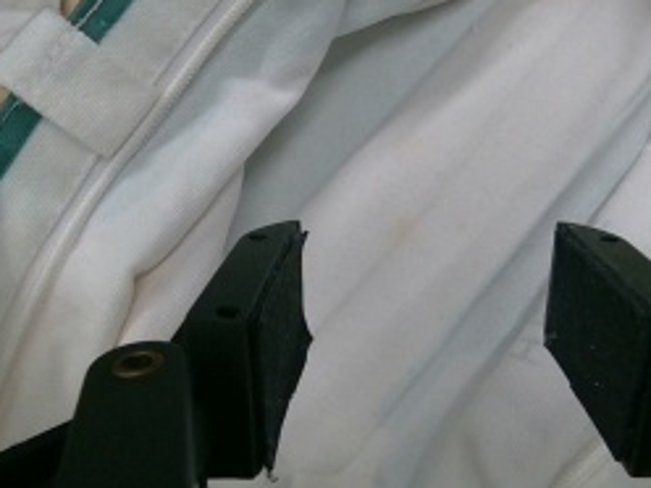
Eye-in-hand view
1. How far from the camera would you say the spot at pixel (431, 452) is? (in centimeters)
Its depth is about 14.2 centimeters.
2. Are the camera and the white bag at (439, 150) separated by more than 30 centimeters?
No.
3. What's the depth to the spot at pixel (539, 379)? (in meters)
Approximately 0.135 meters.
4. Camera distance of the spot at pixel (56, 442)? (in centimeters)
Maybe 7.3 centimeters.
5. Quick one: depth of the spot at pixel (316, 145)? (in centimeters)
Roughly 21.6 centimeters.
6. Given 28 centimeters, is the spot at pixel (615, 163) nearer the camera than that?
Yes.
